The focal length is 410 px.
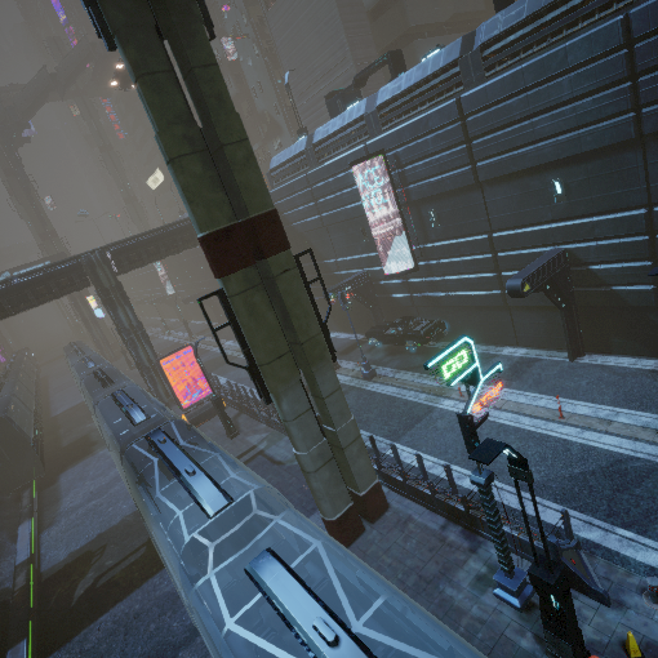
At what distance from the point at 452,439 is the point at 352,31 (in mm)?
33664

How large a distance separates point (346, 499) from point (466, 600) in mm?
4053

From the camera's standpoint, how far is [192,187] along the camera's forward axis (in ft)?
31.5

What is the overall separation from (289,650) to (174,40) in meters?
12.8

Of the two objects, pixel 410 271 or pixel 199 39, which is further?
pixel 410 271

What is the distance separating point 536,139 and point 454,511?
13.8 metres

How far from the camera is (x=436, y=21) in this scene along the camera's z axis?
33.7 metres

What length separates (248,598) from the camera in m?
8.28

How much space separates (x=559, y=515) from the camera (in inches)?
452

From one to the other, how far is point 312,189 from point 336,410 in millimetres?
19055

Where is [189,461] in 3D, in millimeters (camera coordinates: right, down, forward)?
(-3540, 3344, 10322)

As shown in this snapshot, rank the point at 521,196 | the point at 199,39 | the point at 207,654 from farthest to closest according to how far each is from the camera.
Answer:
the point at 521,196 → the point at 207,654 → the point at 199,39

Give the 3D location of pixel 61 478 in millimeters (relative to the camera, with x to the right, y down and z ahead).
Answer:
(-18535, 10325, 28082)

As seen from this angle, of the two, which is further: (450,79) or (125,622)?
(450,79)

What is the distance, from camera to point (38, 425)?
110 feet

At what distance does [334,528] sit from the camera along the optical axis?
41.3ft

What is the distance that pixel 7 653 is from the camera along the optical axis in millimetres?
13995

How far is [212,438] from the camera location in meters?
23.3

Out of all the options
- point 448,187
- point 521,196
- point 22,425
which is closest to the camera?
point 521,196

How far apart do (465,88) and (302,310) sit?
13.0 metres

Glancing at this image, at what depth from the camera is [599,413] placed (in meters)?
14.7

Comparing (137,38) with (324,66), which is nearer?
(137,38)

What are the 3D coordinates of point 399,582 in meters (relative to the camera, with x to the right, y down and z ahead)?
(1.90, 6.88, 11.19)
